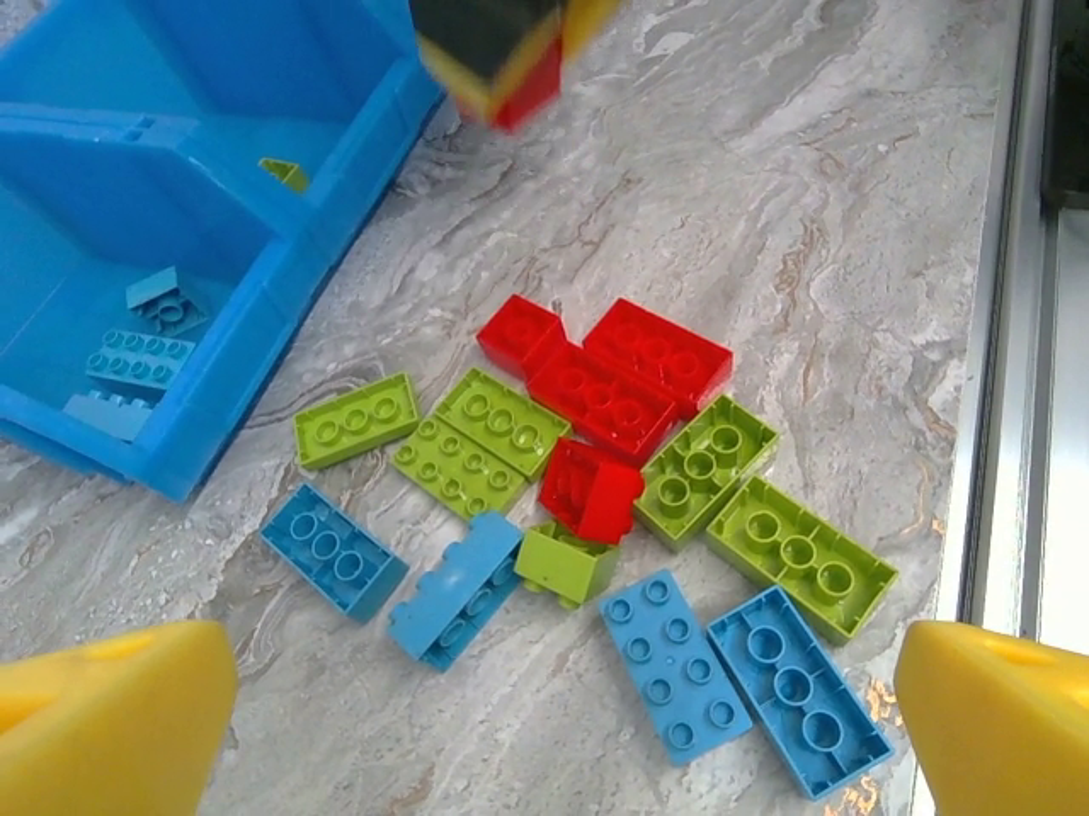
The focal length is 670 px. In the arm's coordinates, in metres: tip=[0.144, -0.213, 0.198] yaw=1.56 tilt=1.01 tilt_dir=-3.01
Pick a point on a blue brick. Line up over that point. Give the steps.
Blue brick: pixel (689, 697)
Going straight down, the gripper lands at: (668, 753)
Offset right in the image ≈ 0.009 m
Offset up in the image ≈ 0.017 m
Image right, in the arm's axes = (cos(yaw), sin(yaw)) = (cos(1.56), sin(1.56)) = (0.011, 1.000)
Image up, in the arm's axes = (-sin(yaw), cos(yaw)) = (-1.000, 0.011)
Move = offset right * image right + offset up * image up = 0.009 * (0.011, 1.000) + 0.017 * (-1.000, 0.011) = (-0.017, 0.009) m
Goal = tip + move = (0.144, -0.213) + (-0.017, 0.009) = (0.127, -0.204) m
Distance to move = sqrt((-0.017)^2 + 0.009^2) = 0.019 m
Already lined up (within 0.02 m)? 0.019 < 0.02, so yes
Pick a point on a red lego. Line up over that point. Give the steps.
Red lego: pixel (671, 357)
Going straight down, the gripper lands at: (668, 753)
Offset right in the image ≈ 0.014 m
Offset up in the image ≈ 0.162 m
Image right, in the arm's axes = (cos(yaw), sin(yaw)) = (cos(1.56), sin(1.56)) = (0.011, 1.000)
Image up, in the arm's axes = (-sin(yaw), cos(yaw)) = (-1.000, 0.011)
Move = offset right * image right + offset up * image up = 0.014 * (0.011, 1.000) + 0.162 * (-1.000, 0.011) = (-0.162, 0.016) m
Goal = tip + move = (0.144, -0.213) + (-0.162, 0.016) = (-0.018, -0.197) m
Distance to move = sqrt((-0.162)^2 + 0.016^2) = 0.163 m
Already lined up (within 0.02 m)? 0.163 >= 0.02, so no
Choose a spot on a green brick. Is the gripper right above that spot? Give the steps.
Green brick: pixel (766, 534)
Going straight down, the gripper lands at: (668, 753)
Offset right in the image ≈ 0.045 m
Offset up in the image ≈ 0.079 m
Image right, in the arm's axes = (cos(yaw), sin(yaw)) = (cos(1.56), sin(1.56)) = (0.011, 1.000)
Image up, in the arm's axes = (-sin(yaw), cos(yaw)) = (-1.000, 0.011)
Move = offset right * image right + offset up * image up = 0.045 * (0.011, 1.000) + 0.079 * (-1.000, 0.011) = (-0.079, 0.046) m
Goal = tip + move = (0.144, -0.213) + (-0.079, 0.046) = (0.065, -0.167) m
Distance to move = sqrt((-0.079)^2 + 0.046^2) = 0.091 m
Lined up (within 0.02 m)? 0.091 >= 0.02, so no
